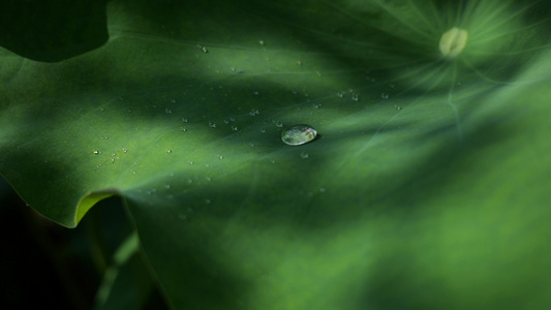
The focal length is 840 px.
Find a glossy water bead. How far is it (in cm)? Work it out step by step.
Position in the image: (299, 134)
Edges: (281, 137), (316, 131)
Size in the image = √((316 − 281)² + (137 − 131)²) = 36 px
Physical size ≈ 1.2 cm
Depth = focal length × physical size / size in the image = 840 × 1.2 / 36 = 28.0 cm
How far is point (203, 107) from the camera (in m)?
0.304
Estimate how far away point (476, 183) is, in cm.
22.6
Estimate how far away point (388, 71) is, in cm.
32.2
